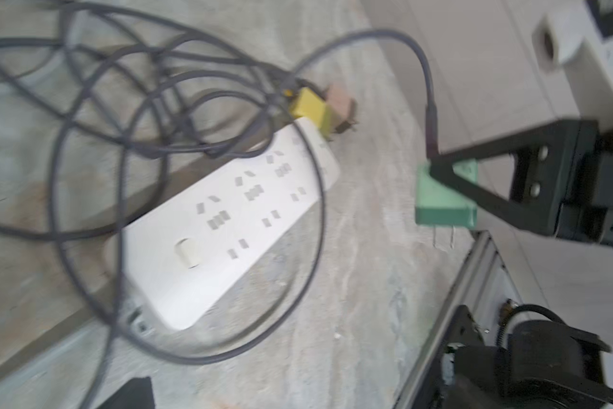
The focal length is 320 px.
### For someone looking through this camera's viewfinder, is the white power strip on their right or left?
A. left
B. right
A

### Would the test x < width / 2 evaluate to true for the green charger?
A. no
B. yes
A

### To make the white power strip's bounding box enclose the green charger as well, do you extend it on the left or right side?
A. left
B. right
B

